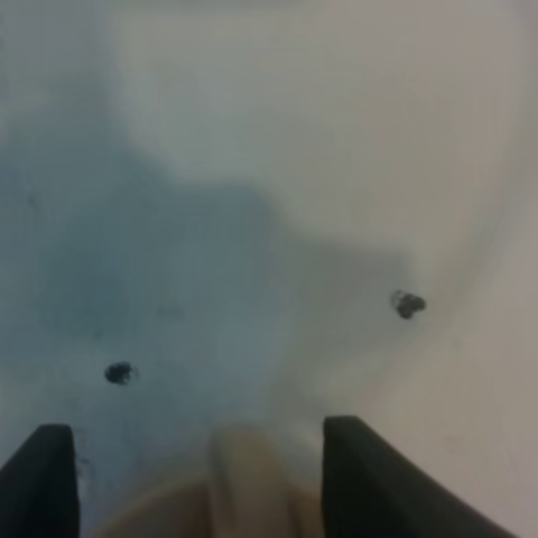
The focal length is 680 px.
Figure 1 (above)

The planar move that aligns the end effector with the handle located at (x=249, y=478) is 1.3 cm right and 3.7 cm down.
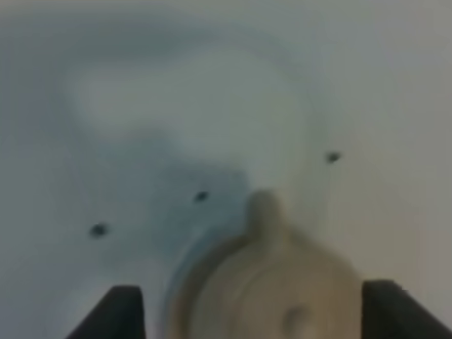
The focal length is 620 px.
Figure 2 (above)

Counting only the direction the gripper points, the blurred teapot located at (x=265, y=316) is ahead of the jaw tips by 10.7 cm.
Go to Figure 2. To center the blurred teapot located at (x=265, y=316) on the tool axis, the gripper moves 1.0 cm right and 8.9 cm down.
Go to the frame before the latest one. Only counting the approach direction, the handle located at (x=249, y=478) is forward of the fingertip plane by 3.4 cm.
